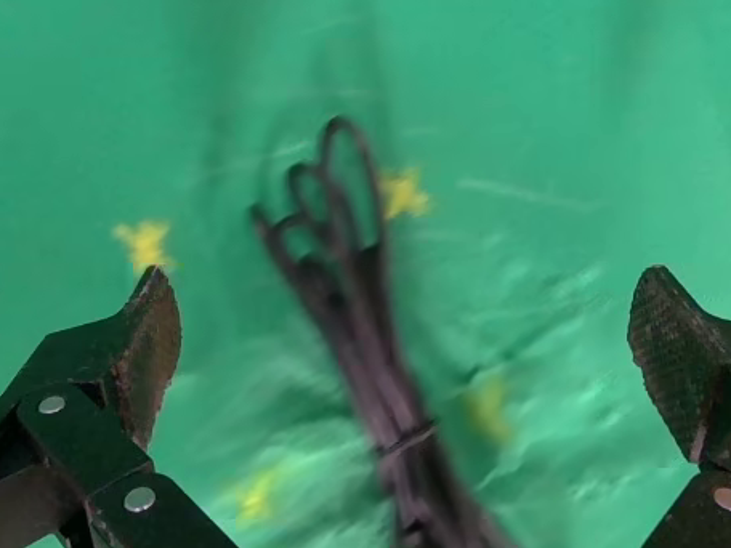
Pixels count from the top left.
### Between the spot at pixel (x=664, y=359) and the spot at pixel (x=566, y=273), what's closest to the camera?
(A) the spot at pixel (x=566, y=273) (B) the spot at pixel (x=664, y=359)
B

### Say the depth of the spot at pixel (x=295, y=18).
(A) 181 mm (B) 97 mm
A

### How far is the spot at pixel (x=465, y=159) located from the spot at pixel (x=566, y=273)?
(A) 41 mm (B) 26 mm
A

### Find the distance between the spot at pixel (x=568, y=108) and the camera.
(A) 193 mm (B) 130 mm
A

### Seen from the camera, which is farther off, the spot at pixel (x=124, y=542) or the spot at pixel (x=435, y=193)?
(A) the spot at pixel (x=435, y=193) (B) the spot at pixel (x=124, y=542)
A

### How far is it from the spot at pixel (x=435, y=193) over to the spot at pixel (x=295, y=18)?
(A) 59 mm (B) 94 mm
A

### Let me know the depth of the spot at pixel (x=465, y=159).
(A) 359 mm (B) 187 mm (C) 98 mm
B

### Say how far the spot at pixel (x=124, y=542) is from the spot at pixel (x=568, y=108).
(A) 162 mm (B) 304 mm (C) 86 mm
A

